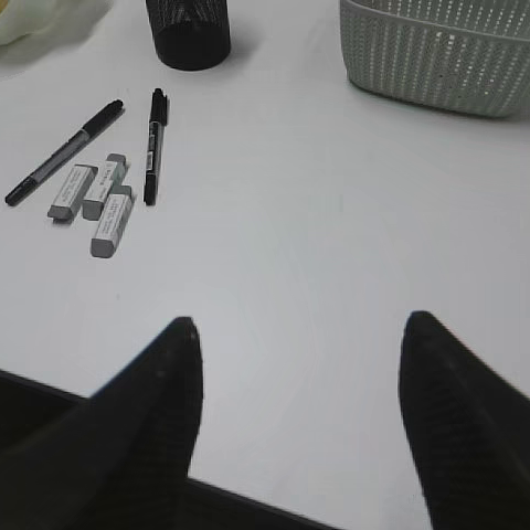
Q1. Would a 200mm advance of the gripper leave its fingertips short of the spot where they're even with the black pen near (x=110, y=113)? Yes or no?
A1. Yes.

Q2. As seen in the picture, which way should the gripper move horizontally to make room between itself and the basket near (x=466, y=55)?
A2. Left.

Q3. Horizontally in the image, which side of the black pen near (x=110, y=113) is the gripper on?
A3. Right.

